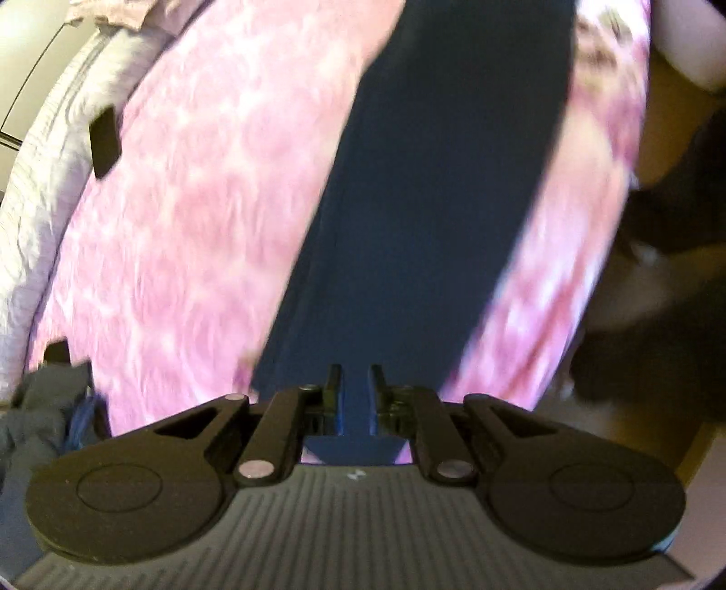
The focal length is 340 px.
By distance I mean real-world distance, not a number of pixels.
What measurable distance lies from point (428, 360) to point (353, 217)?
0.433 feet

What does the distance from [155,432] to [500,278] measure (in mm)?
237

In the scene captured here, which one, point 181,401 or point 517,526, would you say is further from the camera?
point 181,401

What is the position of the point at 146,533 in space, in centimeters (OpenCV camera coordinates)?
(-3.5, 4.0, 3.6)

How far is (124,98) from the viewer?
0.47 metres

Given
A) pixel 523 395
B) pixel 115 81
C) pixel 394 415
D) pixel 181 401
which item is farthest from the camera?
pixel 115 81

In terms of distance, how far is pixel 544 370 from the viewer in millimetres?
223

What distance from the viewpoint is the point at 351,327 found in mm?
273

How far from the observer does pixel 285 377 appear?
290 millimetres

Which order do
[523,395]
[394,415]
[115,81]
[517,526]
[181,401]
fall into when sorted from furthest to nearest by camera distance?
[115,81] → [181,401] → [523,395] → [394,415] → [517,526]

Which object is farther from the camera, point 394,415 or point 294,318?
point 294,318

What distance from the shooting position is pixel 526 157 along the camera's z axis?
0.23m

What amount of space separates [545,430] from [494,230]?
0.20m

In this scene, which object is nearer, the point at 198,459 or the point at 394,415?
the point at 198,459

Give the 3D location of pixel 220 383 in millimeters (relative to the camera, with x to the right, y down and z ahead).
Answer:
(-139, 90, 309)

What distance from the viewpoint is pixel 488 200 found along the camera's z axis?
24.0cm

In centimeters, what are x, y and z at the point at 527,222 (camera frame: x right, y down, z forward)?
(12.9, -5.5, 23.0)

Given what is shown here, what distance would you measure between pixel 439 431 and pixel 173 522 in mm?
62

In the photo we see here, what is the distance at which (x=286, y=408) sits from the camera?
0.09 metres

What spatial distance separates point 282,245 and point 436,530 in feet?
0.90

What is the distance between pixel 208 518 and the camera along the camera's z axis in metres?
0.04

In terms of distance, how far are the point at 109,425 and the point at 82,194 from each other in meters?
0.45

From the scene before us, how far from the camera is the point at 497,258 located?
0.24 meters
